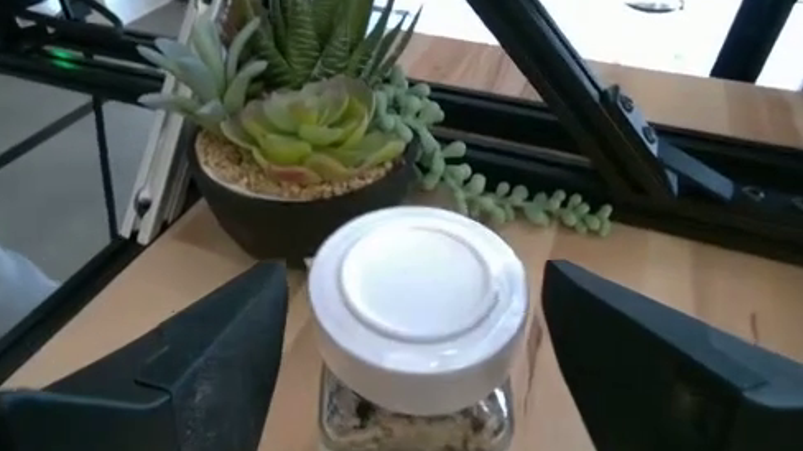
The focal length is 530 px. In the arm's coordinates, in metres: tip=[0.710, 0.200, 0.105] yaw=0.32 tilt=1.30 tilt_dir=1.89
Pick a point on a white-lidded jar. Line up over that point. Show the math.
White-lidded jar: pixel (412, 287)
Spot straight below the gripper: (419, 281)
Gap right in the picture ≈ -0.001 m
Gap up in the picture ≈ -0.004 m
Picture right, in the arm's axes = (cos(yaw), sin(yaw)) = (cos(0.32), sin(0.32)) = (0.949, 0.315)
Picture up, in the arm's axes = (-sin(yaw), cos(yaw)) = (-0.315, 0.949)
Move = gap right × picture right + gap up × picture up = -0.001 × (0.949, 0.315) + (-0.004) × (-0.315, 0.949) = (0.000, -0.004) m
Goal = tip + move = (0.710, 0.200) + (0.000, -0.004) = (0.710, 0.196) m
Length of the move = √(0.000² + (-0.004)²) = 0.004 m
Lined up to begin with (within 0.02 m)? 0.004 < 0.02, so yes
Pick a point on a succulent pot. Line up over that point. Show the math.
Succulent pot: pixel (301, 153)
Spot straight below the gripper: (419, 281)
Gap right in the picture ≈ -0.035 m
Gap up in the picture ≈ 0.093 m
Picture right, in the arm's axes = (cos(yaw), sin(yaw)) = (cos(0.32), sin(0.32)) = (0.949, 0.315)
Picture up, in the arm's axes = (-sin(yaw), cos(yaw)) = (-0.315, 0.949)
Move = gap right × picture right + gap up × picture up = -0.035 × (0.949, 0.315) + 0.093 × (-0.315, 0.949) = (-0.063, 0.077) m
Goal = tip + move = (0.710, 0.200) + (-0.063, 0.077) = (0.647, 0.277) m
Length of the move = √((-0.063)² + 0.077²) = 0.099 m
Lined up to begin with (within 0.02 m)? 0.099 ≥ 0.02, so no
